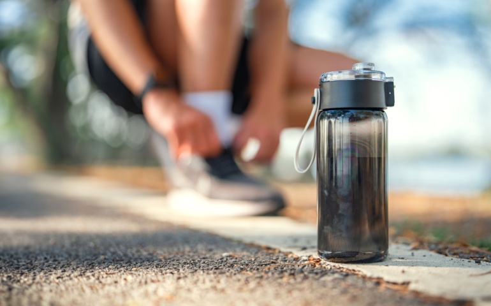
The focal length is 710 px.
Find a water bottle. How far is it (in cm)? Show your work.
Pixel: (352, 164)
Opposite edges: (350, 261), (356, 64)
Size in the image = √((356 - 350)² + (261 - 64)²) = 197 px
True size ≈ 22.8 cm
Depth = focal length · true size / size in the image = 710 · 22.8 / 197 = 82.2 cm
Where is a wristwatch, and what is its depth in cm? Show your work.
Pixel: (154, 84)
Opposite edges: (136, 95), (173, 80)
Size in the image = √((173 - 136)² + (95 - 80)²) = 40 px
True size ≈ 6.4 cm
Depth = focal length · true size / size in the image = 710 · 6.4 / 40 = 113.6 cm
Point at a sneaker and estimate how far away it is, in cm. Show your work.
Pixel: (214, 187)
Opposite edges: (153, 146), (280, 208)
Size in the image = √((280 - 153)² + (208 - 146)²) = 141 px
True size ≈ 23.4 cm
Depth = focal length · true size / size in the image = 710 · 23.4 / 141 = 117.8 cm
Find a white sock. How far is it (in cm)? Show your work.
Pixel: (216, 111)
Opposite edges: (198, 91), (234, 135)
Size in the image = √((234 - 198)² + (135 - 91)²) = 57 px
True size ≈ 9.6 cm
Depth = focal length · true size / size in the image = 710 · 9.6 / 57 = 119.6 cm
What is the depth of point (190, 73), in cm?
117.7
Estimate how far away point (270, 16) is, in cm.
133.4
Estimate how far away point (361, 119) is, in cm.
81.5
